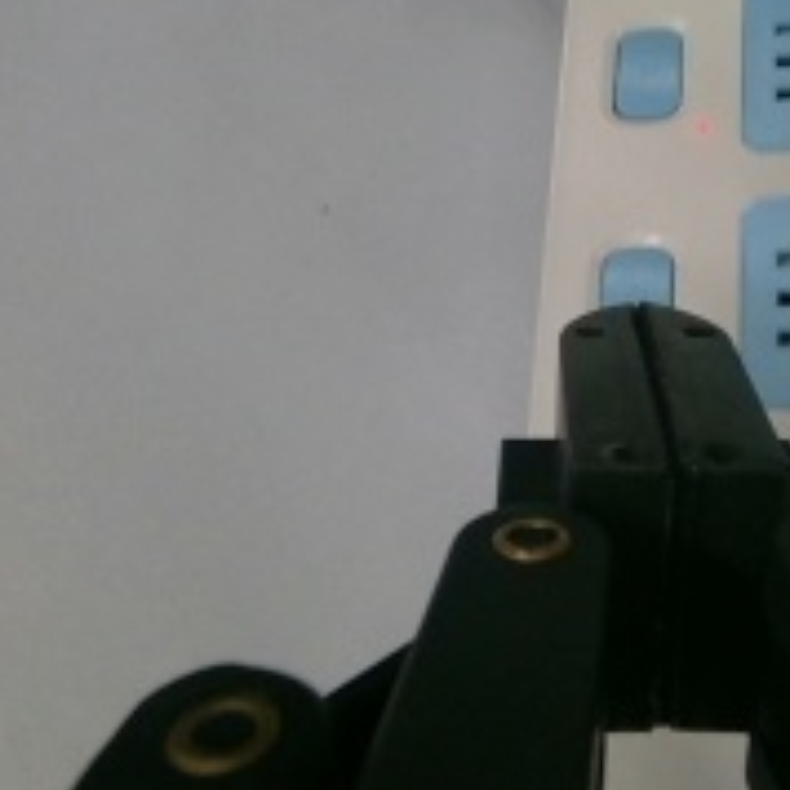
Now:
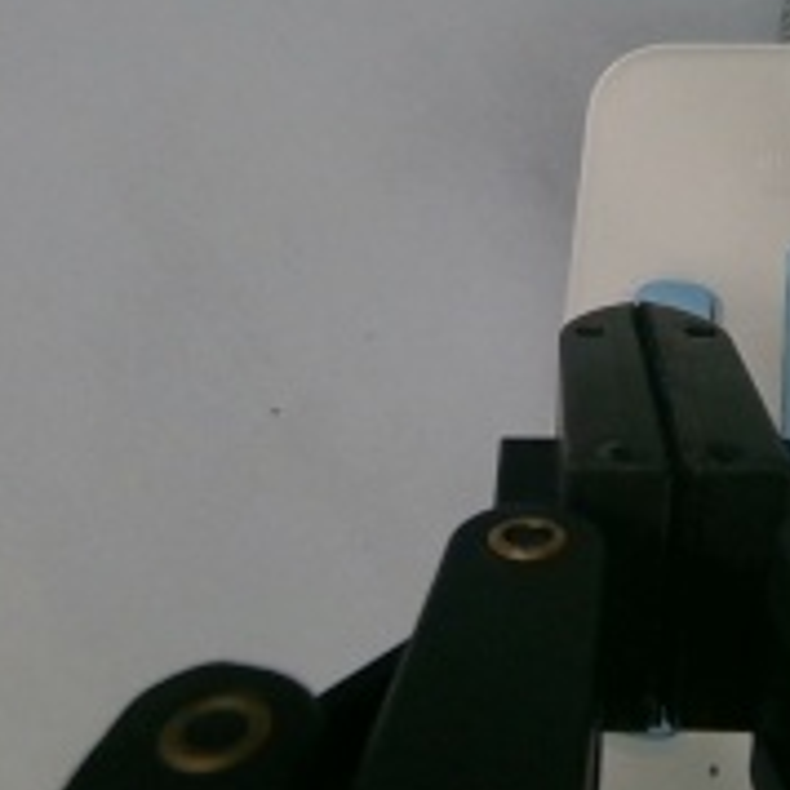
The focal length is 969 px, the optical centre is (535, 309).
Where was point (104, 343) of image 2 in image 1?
[178, 176]
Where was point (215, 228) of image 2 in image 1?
[270, 77]
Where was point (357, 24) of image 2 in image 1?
out of view
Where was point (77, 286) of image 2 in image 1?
[154, 135]
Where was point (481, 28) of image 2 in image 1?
out of view
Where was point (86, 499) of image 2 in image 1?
[166, 297]
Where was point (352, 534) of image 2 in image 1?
[393, 298]
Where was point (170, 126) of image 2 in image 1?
[230, 4]
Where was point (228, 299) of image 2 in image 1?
[282, 130]
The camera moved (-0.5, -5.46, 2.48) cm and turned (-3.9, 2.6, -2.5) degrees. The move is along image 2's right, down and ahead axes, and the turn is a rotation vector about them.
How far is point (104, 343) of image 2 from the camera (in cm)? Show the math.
In image 1: (178, 176)
Lens distortion: small
Without the rotation = (178, 176) rotated by (3.9, -2.6, 2.5) degrees = (130, 88)
Shift in y = 88 - 343 = -255 px
Pixels from centre = 88 - 309 = -221 px
Depth = (focal length * move down - pixels from centre * move ahead) / shift = (969 * (-5.46) - (-221) * 2.48) / (-255) = (-5290.74 - (-548.08)) / (-255) = -4742.66 / (-255) = 18.6 cm
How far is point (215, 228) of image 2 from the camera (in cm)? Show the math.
In image 1: (270, 77)
Lens distortion: small
Without the rotation = (270, 77) rotated by (3.9, -2.6, 2.5) degrees = (229, -10)
Shift in y = -10 - 228 = -238 px
Pixels from centre = -10 - 309 = -319 px
Depth = (focal length * move down - pixels from centre * move ahead) / shift = (969 * (-5.46) - (-319) * 2.48) / (-238) = (-5290.74 - (-791.12)) / (-238) = -4499.62 / (-238) = 18.9 cm
